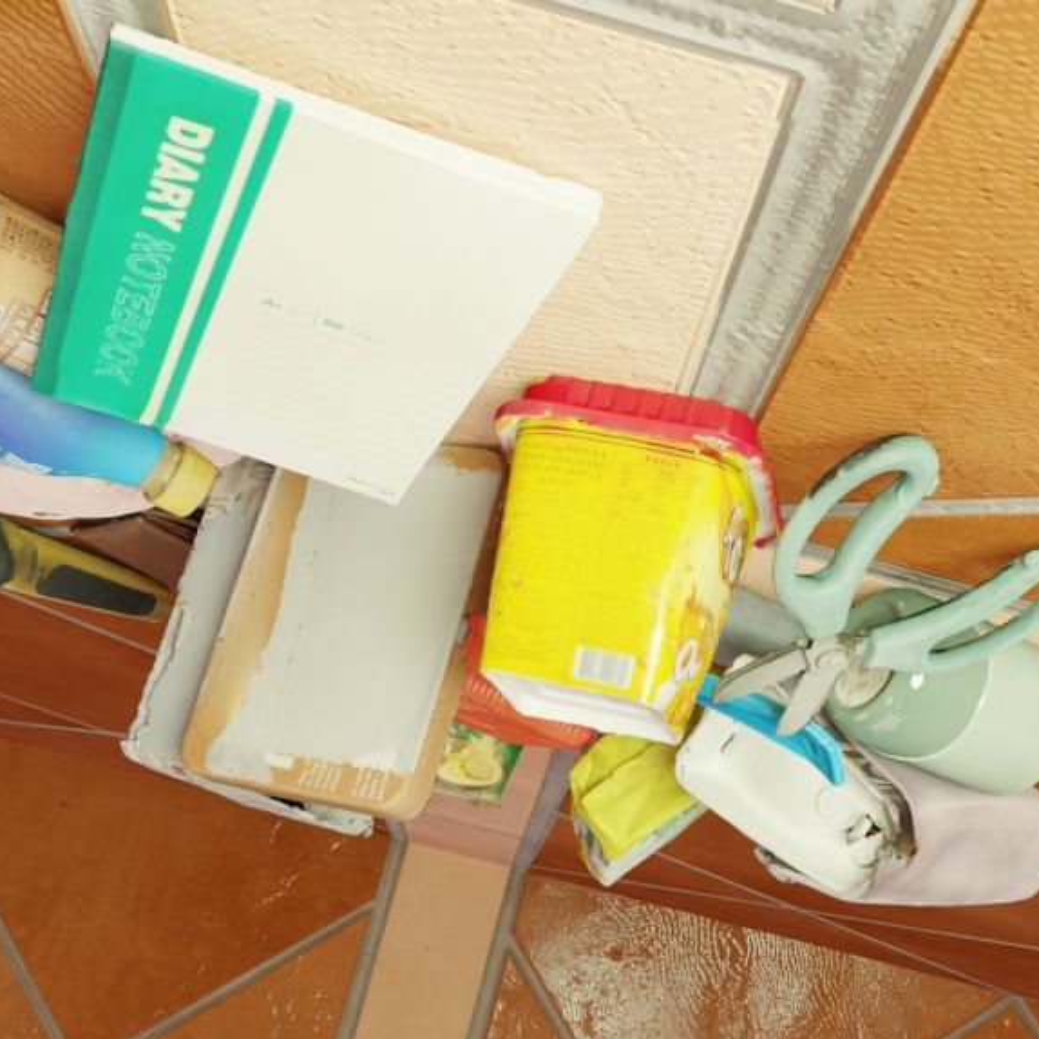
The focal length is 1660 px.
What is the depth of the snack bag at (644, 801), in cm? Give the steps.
Endpoints: (573, 832), (675, 757)
Real size ≈ 8.2 cm
Apparent size = √((675 − 573)² + (832 − 757)²) = 127 px
Depth = focal length × real size / apparent size = 1660 × 8.2 / 127 = 107.2 cm
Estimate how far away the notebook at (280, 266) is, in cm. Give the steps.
Endpoints: (99, 69), (589, 238)
Real size ≈ 17.8 cm
Apparent size = √((589 − 99)² + (238 − 69)²) = 518 px
Depth = focal length × real size / apparent size = 1660 × 17.8 / 518 = 57.0 cm
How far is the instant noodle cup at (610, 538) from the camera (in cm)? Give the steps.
Endpoints: (627, 386), (627, 734)
Real size ≈ 14.4 cm
Apparent size = 734 − 386 = 348 px
Depth = focal length × real size / apparent size = 1660 × 14.4 / 348 = 68.7 cm
